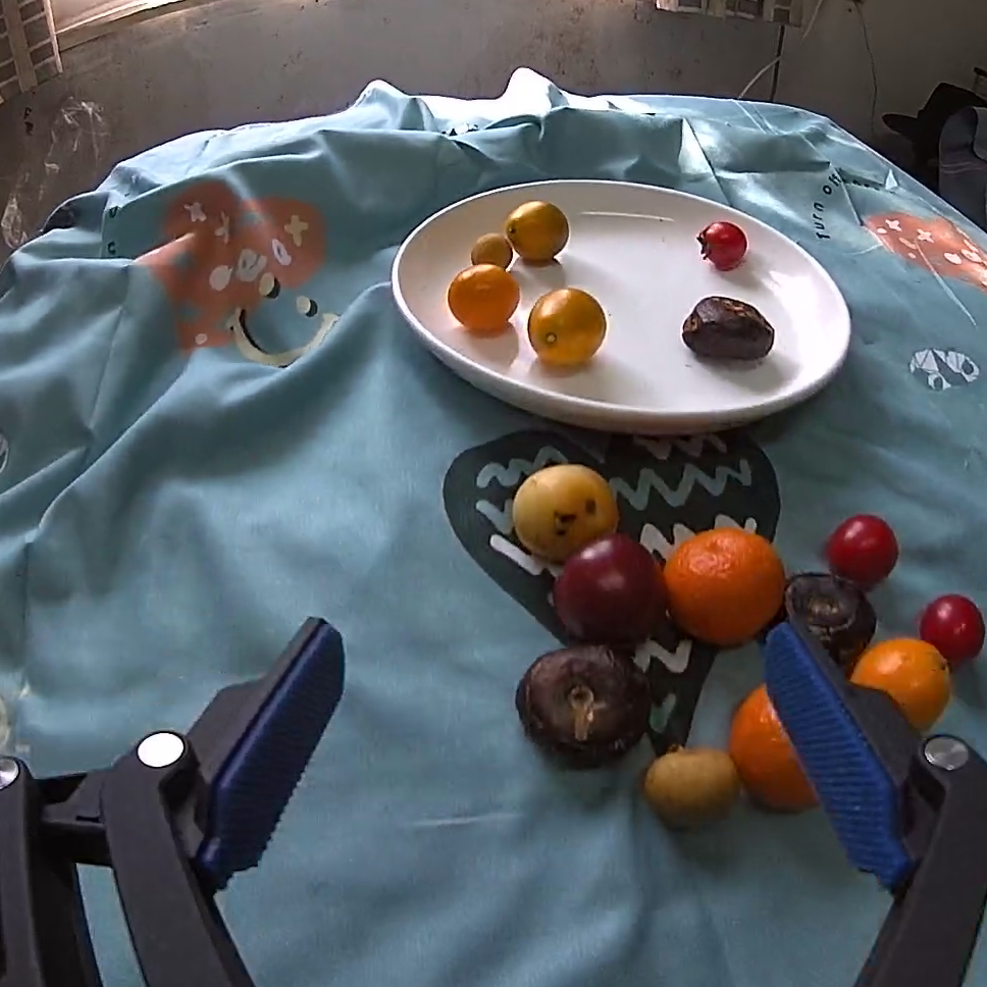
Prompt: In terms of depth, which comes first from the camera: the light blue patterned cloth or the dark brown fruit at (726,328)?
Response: From the camera's viewpoint, the closer of the light blue patterned cloth and the dark brown fruit at (726,328) is the light blue patterned cloth.

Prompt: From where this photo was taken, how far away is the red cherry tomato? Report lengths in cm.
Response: The distance from the camera to the red cherry tomato is 36.6 centimeters.

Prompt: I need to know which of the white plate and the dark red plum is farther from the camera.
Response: Between the white plate and the dark red plum, the more distant from the lens is the white plate.

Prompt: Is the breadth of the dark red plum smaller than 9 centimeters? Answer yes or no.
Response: Yes

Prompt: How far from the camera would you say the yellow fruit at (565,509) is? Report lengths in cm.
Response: The yellow fruit at (565,509) appears at a camera distance of 22.3 centimeters.

